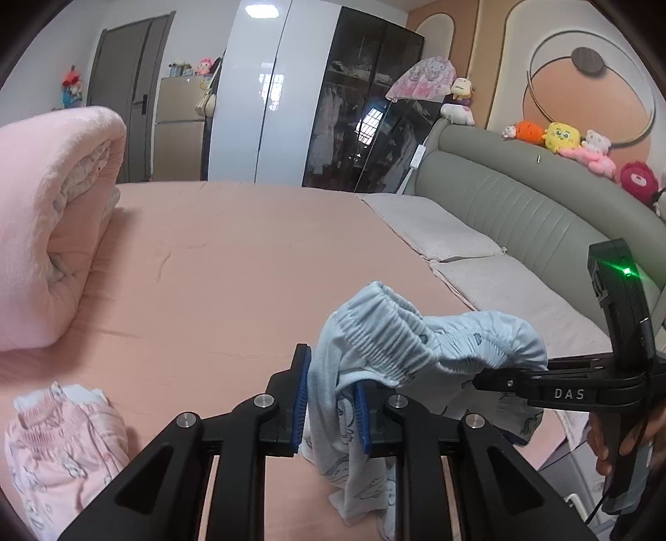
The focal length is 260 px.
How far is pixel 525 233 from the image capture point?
2.547 feet

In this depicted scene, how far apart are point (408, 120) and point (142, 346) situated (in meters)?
2.344

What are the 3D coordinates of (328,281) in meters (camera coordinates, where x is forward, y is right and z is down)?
(0.610, -0.004, -0.005)

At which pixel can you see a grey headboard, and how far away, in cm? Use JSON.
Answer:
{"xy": [520, 199], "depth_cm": 80.9}

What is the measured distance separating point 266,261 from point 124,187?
1011mm

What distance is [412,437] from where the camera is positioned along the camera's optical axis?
61 mm

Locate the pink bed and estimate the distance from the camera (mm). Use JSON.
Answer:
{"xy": [233, 266], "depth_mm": 577}

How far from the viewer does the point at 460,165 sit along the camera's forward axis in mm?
1131

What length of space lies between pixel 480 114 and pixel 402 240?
3.448 ft

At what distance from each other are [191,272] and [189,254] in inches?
3.13

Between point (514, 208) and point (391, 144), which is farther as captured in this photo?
point (391, 144)

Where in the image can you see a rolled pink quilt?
[50,217]

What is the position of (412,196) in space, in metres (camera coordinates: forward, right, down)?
(1.273, 0.442, -0.465)

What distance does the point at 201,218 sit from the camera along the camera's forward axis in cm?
75.0

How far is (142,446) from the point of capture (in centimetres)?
21.1

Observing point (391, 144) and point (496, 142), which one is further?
point (391, 144)

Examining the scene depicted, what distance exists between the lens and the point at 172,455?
0.168ft

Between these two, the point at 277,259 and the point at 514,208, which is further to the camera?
the point at 514,208

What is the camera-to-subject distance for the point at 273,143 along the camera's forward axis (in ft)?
5.515

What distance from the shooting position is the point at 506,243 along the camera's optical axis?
2.821 feet
